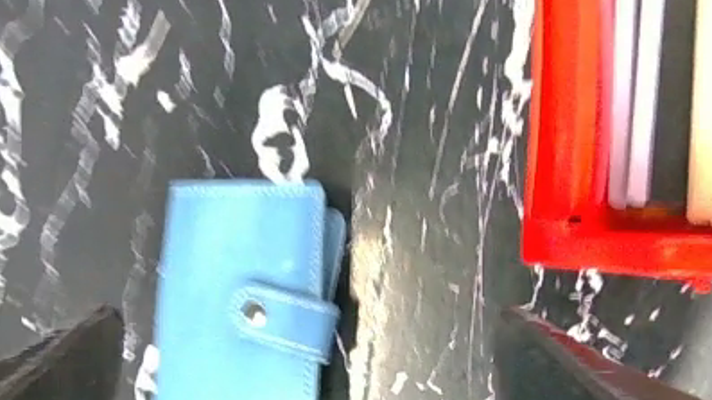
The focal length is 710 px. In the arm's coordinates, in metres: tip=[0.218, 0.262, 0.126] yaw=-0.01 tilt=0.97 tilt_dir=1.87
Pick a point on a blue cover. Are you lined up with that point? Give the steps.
Blue cover: at (255, 248)
Spot straight below the gripper: (451, 297)
Gap right in the image ≈ -0.073 m
Gap up in the image ≈ 0.019 m
Image right, in the arm's axes = (cos(yaw), sin(yaw)) = (cos(-0.01), sin(-0.01)) = (1.000, -0.010)
Image up, in the arm's axes = (-sin(yaw), cos(yaw)) = (0.010, 1.000)
Move = gap right * image right + gap up * image up = -0.073 * (1.000, -0.010) + 0.019 * (0.010, 1.000) = (-0.073, 0.020) m
New position = tip + move = (0.218, 0.262) + (-0.073, 0.020) = (0.145, 0.282) m
Length of the move = sqrt((-0.073)^2 + 0.020^2) = 0.076 m
Lined up (within 0.02 m)? 0.076 >= 0.02, so no
